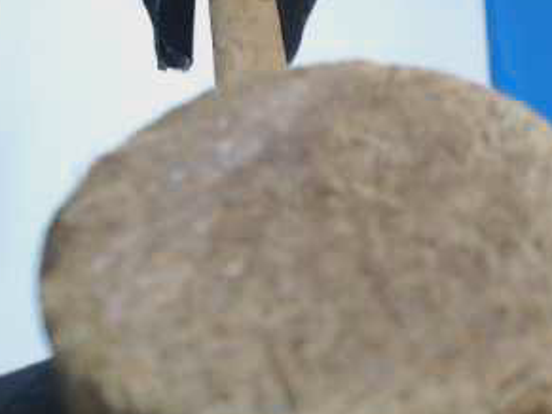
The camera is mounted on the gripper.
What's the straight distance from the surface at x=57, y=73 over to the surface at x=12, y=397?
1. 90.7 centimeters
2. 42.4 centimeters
2. 42.4 centimeters
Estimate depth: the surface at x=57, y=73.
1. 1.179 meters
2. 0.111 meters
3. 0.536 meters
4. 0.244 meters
3. 0.536 meters
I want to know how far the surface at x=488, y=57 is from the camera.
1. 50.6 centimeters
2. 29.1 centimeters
1. 50.6 centimeters
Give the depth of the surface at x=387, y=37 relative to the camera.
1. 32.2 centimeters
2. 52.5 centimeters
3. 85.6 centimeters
2. 52.5 centimeters
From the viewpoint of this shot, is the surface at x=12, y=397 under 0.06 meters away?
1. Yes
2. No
2. No
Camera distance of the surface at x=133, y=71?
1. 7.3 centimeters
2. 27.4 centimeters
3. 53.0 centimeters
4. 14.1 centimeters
3. 53.0 centimeters
